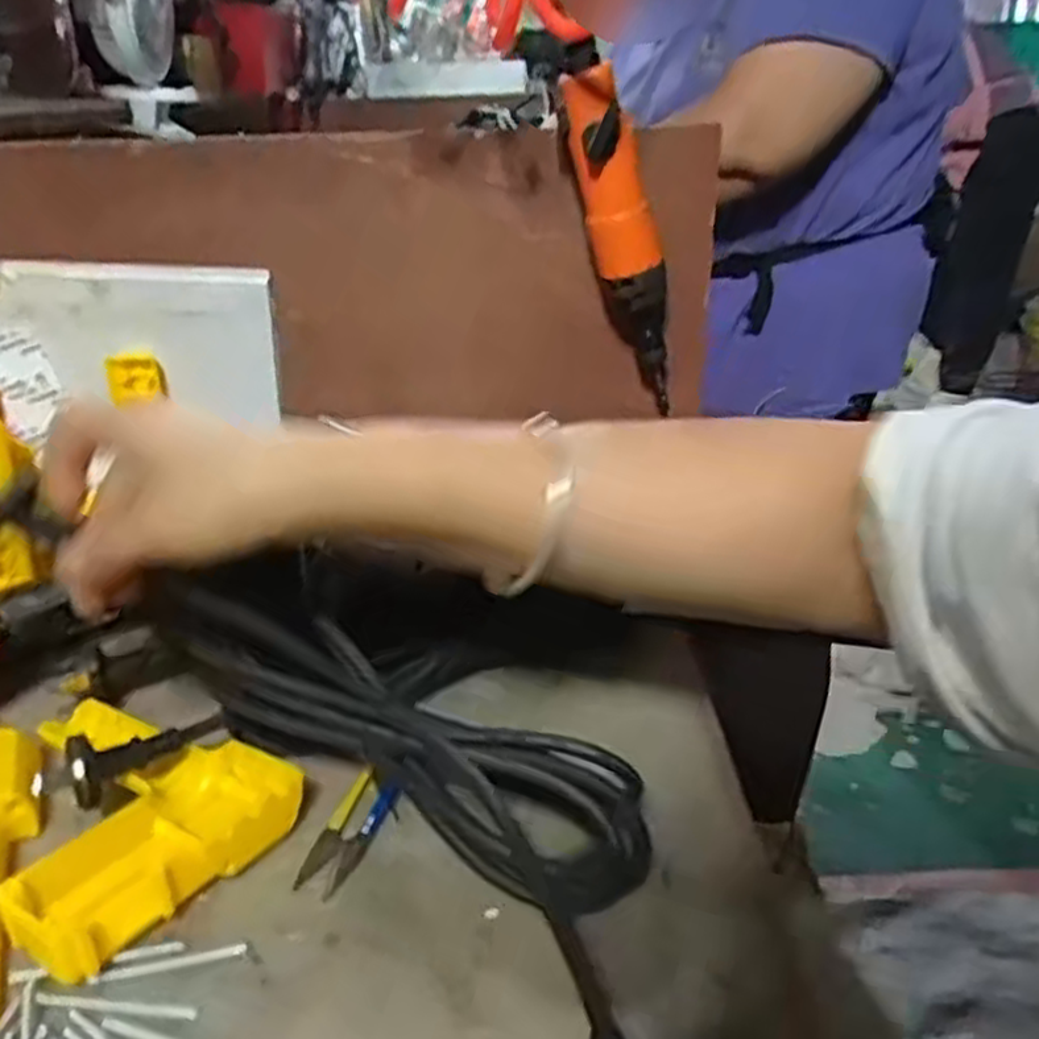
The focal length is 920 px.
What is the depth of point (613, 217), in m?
0.55
